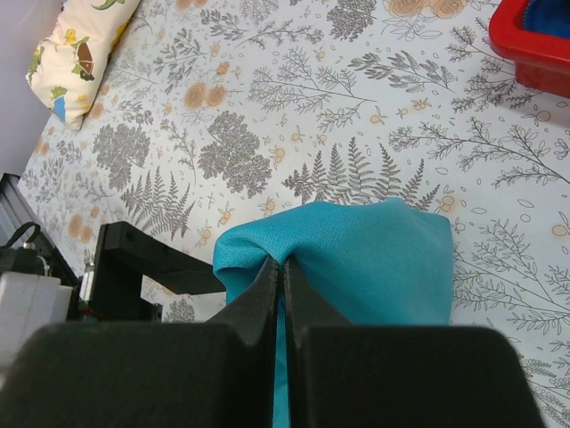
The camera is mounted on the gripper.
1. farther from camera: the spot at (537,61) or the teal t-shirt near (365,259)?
The spot at (537,61)
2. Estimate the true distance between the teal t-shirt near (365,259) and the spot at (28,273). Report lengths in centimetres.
16.4 cm
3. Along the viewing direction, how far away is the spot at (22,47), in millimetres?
649 mm
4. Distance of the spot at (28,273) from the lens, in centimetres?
17.0 cm
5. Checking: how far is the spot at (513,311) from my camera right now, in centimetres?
25.5 cm
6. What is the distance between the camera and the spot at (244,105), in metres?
0.429 m
